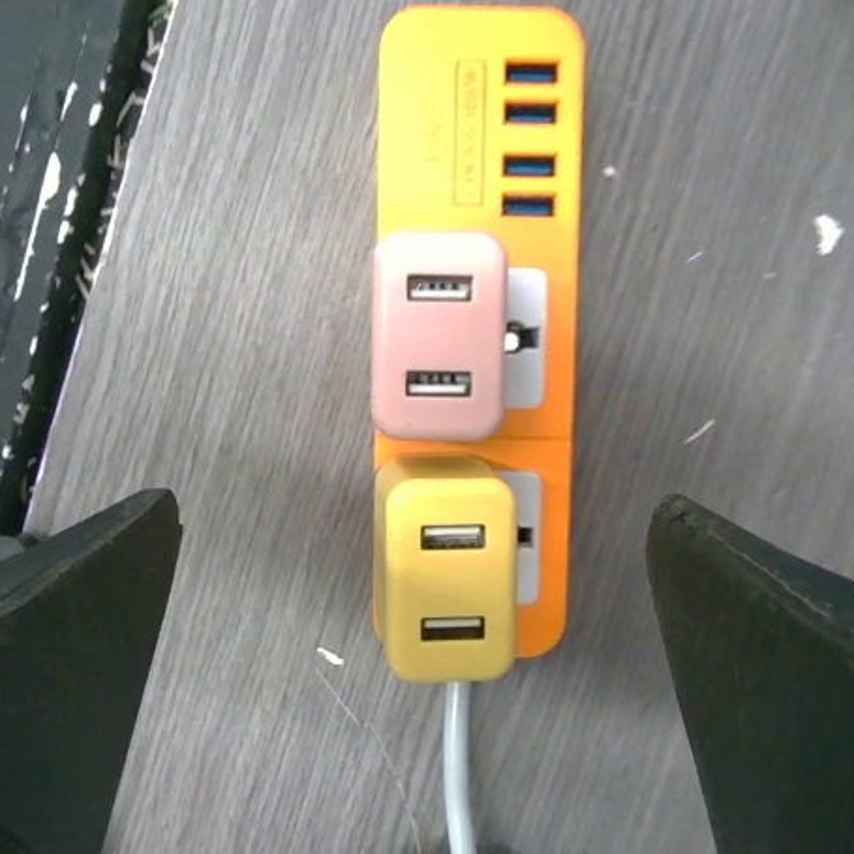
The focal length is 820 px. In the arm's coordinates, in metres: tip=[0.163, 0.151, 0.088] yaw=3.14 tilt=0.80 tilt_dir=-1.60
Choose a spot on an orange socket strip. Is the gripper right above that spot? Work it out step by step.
Orange socket strip: at (483, 64)
Where the gripper would land: (405, 507)
Offset right in the picture ~ 0.019 m
Offset up in the picture ~ 0.097 m
Picture right, in the arm's axes = (cos(yaw), sin(yaw)) = (cos(3.14), sin(3.14)) = (-1.000, 0.002)
Picture up, in the arm's axes = (-sin(yaw), cos(yaw)) = (-0.002, -1.000)
Move = offset right * picture right + offset up * picture up = 0.019 * (-1.000, 0.002) + 0.097 * (-0.002, -1.000) = (-0.019, -0.097) m
Goal = tip + move = (0.163, 0.151) + (-0.019, -0.097) = (0.144, 0.054) m
Length of the move = sqrt((-0.019)**2 + (-0.097)**2) = 0.099 m
Lined up (within 0.02 m)? 0.099 >= 0.02, so no
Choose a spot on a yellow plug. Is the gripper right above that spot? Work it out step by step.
Yellow plug: at (445, 571)
Where the gripper would land: (405, 507)
Offset right in the picture ~ 0.008 m
Offset up in the picture ~ -0.013 m
Picture right, in the arm's axes = (cos(yaw), sin(yaw)) = (cos(3.14), sin(3.14)) = (-1.000, 0.002)
Picture up, in the arm's axes = (-sin(yaw), cos(yaw)) = (-0.002, -1.000)
Move = offset right * picture right + offset up * picture up = 0.008 * (-1.000, 0.002) + (-0.013) * (-0.002, -1.000) = (-0.008, 0.013) m
Goal = tip + move = (0.163, 0.151) + (-0.008, 0.013) = (0.155, 0.164) m
Length of the move = sqrt((-0.008)**2 + 0.013**2) = 0.015 m
Lined up (within 0.02 m)? 0.015 < 0.02, so yes
